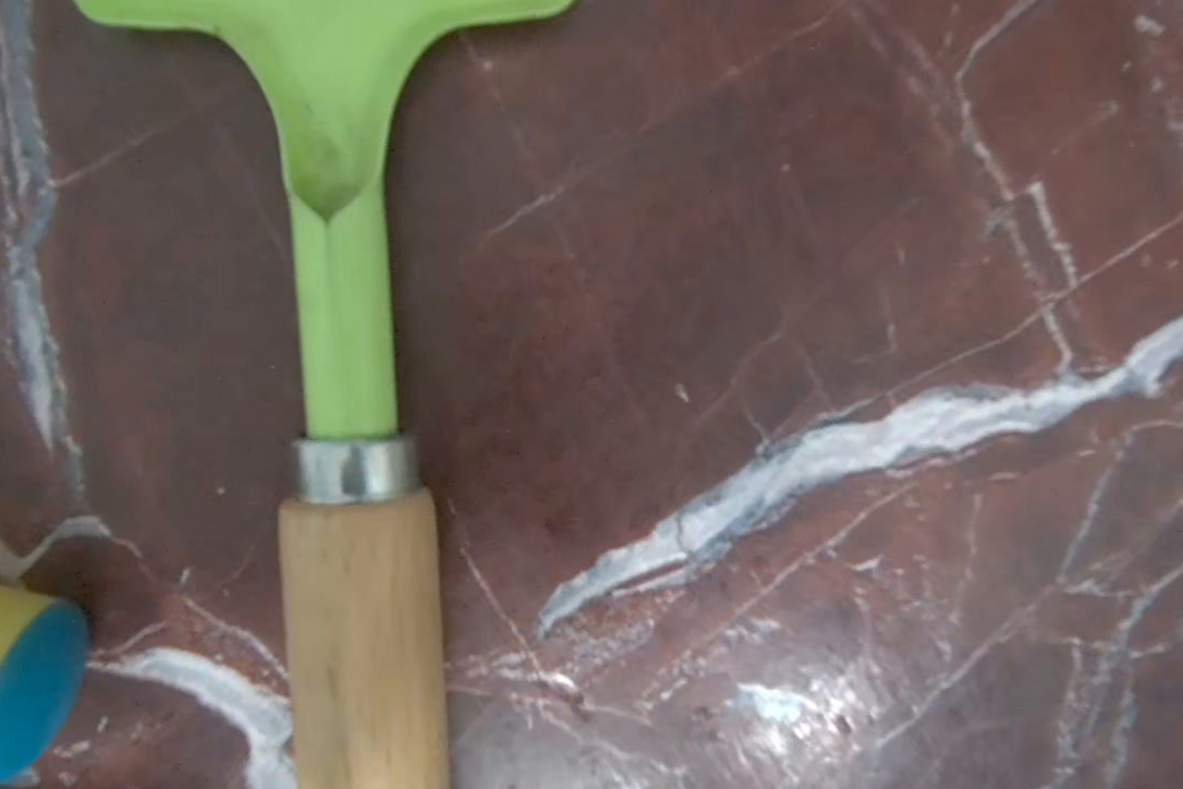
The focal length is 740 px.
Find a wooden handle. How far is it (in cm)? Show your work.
Pixel: (355, 554)
Endpoints: (298, 776), (448, 766)
Span in the image = √((448 - 298)² + (776 - 766)²) = 150 px
True span ≈ 2.2 cm
Distance from the camera = focal length × true span / span in the image = 740 × 2.2 / 150 = 10.9 cm
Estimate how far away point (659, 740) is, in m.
0.134
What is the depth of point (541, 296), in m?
0.120
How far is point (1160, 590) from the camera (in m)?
0.135
